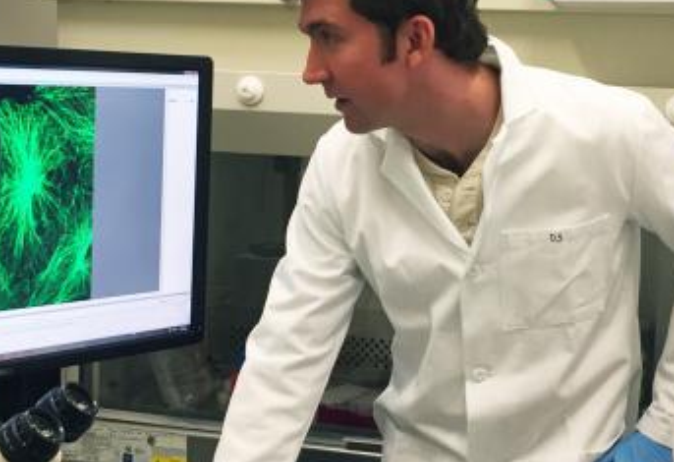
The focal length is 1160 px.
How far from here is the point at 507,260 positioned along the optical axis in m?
1.49

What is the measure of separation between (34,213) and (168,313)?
251mm

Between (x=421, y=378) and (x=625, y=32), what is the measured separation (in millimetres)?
584

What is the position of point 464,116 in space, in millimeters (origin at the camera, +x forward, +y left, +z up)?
(1557, -172, 153)

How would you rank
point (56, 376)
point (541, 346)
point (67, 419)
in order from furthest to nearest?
point (56, 376)
point (541, 346)
point (67, 419)

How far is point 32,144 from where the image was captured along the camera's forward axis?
1.46m

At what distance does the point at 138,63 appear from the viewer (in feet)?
5.12

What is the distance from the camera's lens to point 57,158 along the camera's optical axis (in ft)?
4.93

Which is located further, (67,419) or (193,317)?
(193,317)

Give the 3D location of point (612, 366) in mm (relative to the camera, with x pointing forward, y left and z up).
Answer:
(1528, -368, -182)

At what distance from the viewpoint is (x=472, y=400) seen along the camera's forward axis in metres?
1.48

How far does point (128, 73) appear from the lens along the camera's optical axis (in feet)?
5.11

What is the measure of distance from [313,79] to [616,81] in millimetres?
464

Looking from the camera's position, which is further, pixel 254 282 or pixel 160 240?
pixel 254 282

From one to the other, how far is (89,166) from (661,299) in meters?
0.92

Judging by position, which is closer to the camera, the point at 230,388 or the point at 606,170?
the point at 606,170

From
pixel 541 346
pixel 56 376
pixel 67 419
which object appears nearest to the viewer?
pixel 67 419

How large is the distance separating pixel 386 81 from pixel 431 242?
0.71 feet

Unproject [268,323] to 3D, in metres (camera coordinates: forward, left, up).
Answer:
(1.61, 0.09, -0.13)

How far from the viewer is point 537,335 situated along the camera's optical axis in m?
1.50

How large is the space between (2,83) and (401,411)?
2.15ft

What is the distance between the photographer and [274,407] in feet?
5.14

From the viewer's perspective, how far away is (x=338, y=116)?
1775 millimetres
